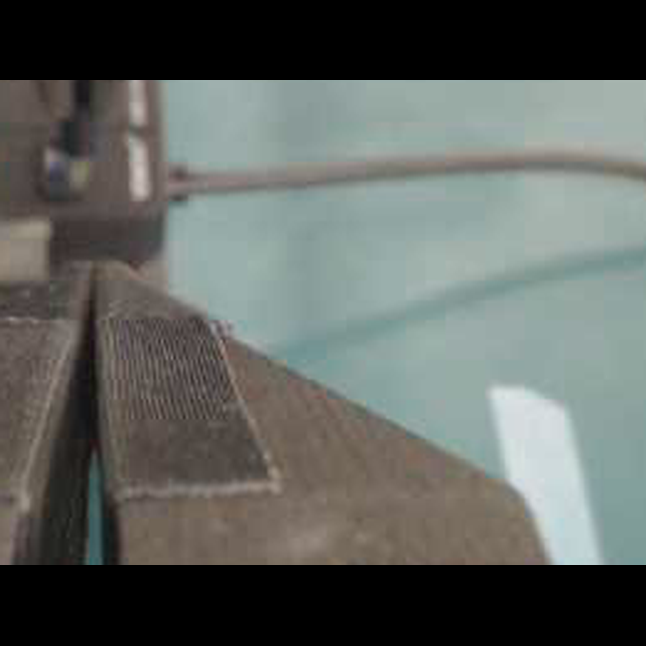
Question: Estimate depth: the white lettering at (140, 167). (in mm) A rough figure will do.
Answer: The depth of the white lettering at (140, 167) is 353 millimetres.

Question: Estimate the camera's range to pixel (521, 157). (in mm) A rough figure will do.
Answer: The range from the camera to pixel (521, 157) is 402 millimetres.

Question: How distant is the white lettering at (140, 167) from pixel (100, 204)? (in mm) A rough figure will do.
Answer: The segment joining pixel (100, 204) and the white lettering at (140, 167) has a length of 14 millimetres.

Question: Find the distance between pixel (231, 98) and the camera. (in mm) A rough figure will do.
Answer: In camera coordinates, pixel (231, 98) has a depth of 440 millimetres.

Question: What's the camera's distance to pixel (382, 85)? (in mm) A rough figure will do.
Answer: From where the picture was taken, pixel (382, 85) is about 450 millimetres away.

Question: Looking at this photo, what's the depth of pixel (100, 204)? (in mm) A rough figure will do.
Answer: In this image, the depth of pixel (100, 204) is roughly 346 millimetres.

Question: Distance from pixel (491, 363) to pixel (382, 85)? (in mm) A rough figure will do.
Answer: The straight-line distance between pixel (382, 85) and pixel (491, 363) is 92 millimetres.

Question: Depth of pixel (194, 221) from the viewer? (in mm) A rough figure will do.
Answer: From the viewpoint of this photo, pixel (194, 221) is 417 millimetres away.

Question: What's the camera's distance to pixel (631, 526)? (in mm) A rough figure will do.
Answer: From the lens, pixel (631, 526) is about 389 millimetres away.

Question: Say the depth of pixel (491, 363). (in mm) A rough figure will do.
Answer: From the lens, pixel (491, 363) is about 406 millimetres away.

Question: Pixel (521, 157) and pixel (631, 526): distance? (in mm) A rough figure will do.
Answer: The straight-line distance between pixel (521, 157) and pixel (631, 526) is 94 millimetres.

